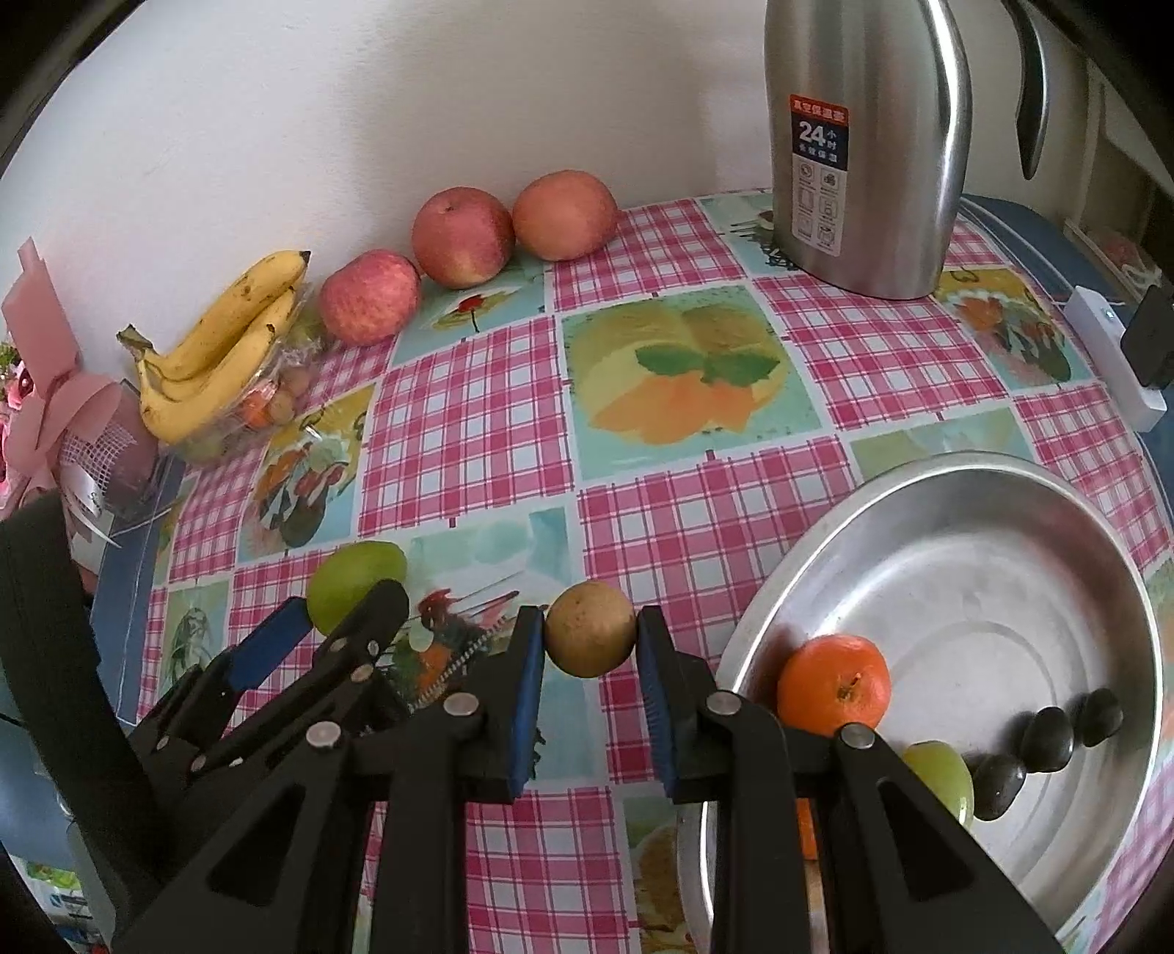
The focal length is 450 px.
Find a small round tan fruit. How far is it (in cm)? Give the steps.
Position in the image: (593, 617)
Edges: (590, 580), (590, 677)
Size in the image = 677 − 580 = 97 px
Physical size ≈ 2.6 cm
Distance from the camera = focal length × physical size ÷ size in the image = 450 × 2.6 ÷ 97 = 12.1 cm
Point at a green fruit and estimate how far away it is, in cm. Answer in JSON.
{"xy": [344, 577], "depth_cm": 17.6}
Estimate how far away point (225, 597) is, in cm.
23.7
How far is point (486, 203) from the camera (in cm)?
26.5
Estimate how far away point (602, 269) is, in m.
0.276
